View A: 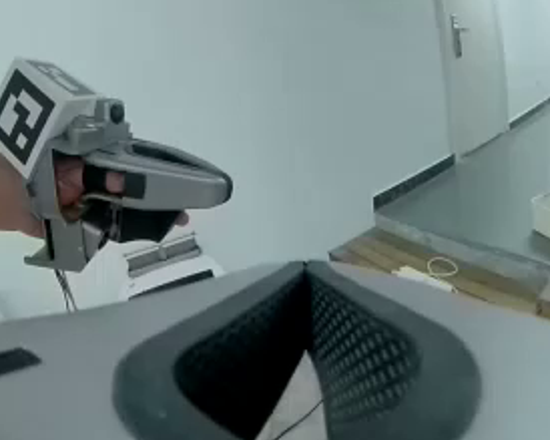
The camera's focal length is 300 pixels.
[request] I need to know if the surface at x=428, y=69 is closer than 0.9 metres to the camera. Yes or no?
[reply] no
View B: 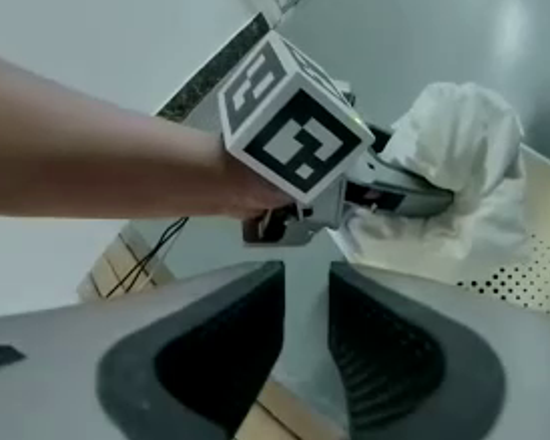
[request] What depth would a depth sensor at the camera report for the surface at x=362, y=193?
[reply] Approximately 0.22 metres.
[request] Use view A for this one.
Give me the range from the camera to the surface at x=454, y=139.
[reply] That's 2.00 metres.
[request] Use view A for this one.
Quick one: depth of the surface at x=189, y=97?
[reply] 1.11 metres or so.
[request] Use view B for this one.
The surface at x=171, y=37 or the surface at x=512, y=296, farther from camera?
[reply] The more distant is the surface at x=171, y=37.
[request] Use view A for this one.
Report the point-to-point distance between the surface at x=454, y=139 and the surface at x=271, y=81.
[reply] ~1.59 metres
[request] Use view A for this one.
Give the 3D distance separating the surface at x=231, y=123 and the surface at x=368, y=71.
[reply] Just about 0.83 metres.
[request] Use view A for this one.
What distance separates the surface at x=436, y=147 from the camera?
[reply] Maybe 1.91 metres.
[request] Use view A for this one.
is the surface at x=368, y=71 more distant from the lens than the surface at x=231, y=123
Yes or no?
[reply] yes
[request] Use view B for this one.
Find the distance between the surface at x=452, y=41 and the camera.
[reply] Estimated at 0.61 metres.
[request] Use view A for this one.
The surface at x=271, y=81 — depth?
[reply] Roughly 1.23 metres.
